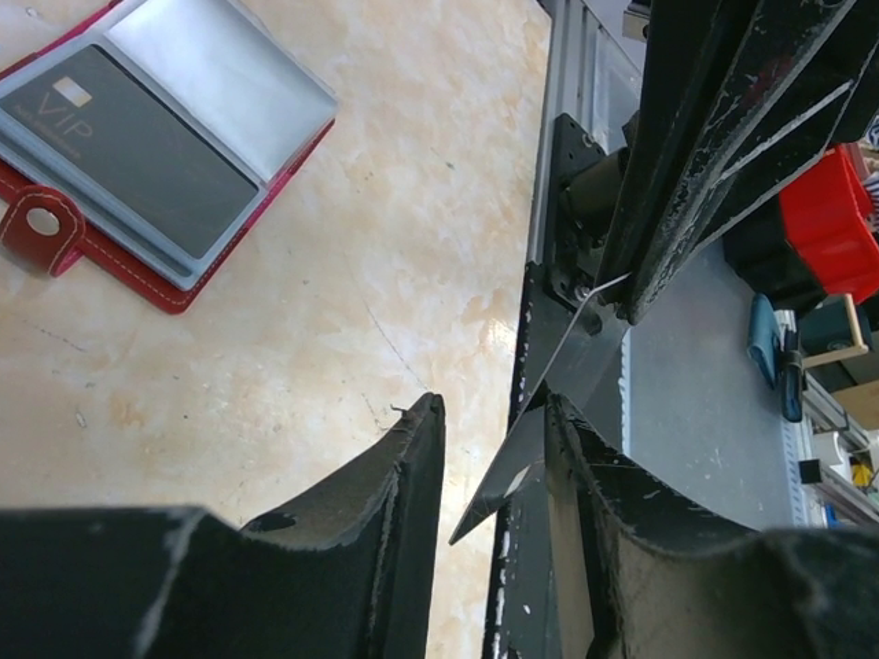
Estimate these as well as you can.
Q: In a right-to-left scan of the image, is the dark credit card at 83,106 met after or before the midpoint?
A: after
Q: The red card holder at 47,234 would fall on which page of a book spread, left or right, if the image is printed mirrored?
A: right
